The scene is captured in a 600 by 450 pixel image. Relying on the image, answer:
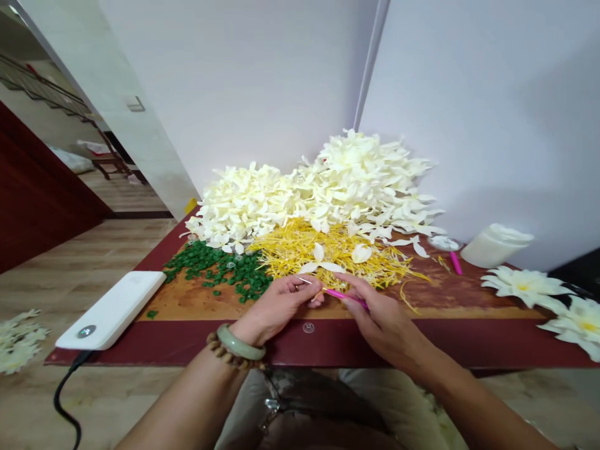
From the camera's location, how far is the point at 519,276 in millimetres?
335

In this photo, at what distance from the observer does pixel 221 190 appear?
18.32 inches

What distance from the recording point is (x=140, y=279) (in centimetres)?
34.4

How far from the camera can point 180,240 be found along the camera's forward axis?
0.483 meters

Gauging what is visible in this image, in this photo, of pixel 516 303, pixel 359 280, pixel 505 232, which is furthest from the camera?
pixel 505 232

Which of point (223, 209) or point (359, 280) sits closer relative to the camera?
point (359, 280)

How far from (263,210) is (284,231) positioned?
8.1cm

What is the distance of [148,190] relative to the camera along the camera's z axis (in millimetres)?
3418

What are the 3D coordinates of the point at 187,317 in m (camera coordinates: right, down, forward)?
(-0.181, 0.197, 0.310)

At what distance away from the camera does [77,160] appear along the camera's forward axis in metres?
3.537

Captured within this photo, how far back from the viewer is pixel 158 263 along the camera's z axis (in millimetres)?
421

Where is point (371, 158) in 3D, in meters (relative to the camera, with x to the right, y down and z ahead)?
(0.148, -0.183, 0.411)

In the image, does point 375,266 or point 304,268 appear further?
point 375,266

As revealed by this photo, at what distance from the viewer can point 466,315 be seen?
30.7 cm

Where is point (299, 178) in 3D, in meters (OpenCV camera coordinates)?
(-0.001, -0.158, 0.500)

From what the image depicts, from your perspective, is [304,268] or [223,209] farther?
[223,209]

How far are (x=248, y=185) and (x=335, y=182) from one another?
8.51 inches

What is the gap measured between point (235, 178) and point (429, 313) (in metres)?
0.504

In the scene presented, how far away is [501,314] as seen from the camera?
0.306 m

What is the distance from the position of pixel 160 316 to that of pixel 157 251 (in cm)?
20.9

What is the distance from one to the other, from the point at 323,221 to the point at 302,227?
0.054 metres

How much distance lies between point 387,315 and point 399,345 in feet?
0.112

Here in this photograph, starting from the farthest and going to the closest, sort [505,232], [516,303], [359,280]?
[505,232] → [516,303] → [359,280]
